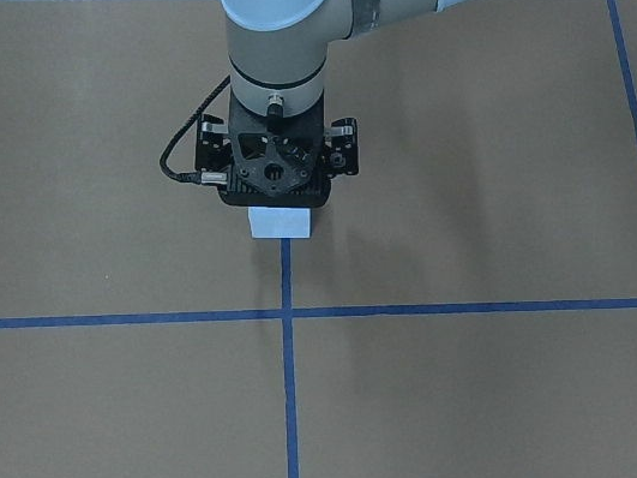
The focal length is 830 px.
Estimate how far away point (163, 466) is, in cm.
77.2
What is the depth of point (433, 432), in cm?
78.9
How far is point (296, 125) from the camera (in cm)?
65.4
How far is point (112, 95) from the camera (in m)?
0.928
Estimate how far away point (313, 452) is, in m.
0.779
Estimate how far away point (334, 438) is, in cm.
78.3
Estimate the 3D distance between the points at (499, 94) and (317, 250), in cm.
28.8
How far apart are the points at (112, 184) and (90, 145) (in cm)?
5.5
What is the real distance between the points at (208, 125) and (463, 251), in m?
0.311
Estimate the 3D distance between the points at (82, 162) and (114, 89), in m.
0.096
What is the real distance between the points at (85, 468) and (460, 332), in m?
0.381
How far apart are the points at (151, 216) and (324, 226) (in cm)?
18.2
